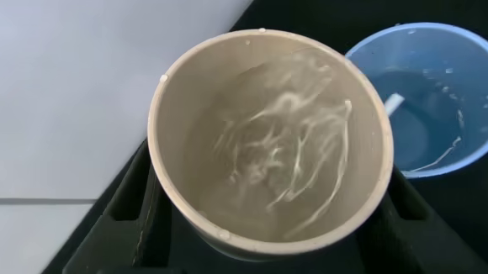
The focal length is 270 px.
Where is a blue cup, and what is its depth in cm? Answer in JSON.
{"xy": [431, 62], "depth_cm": 14.3}
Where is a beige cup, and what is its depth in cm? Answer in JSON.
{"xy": [236, 50], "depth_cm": 10.1}
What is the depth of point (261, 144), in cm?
13.6
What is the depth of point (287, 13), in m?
0.258
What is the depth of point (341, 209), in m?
0.092
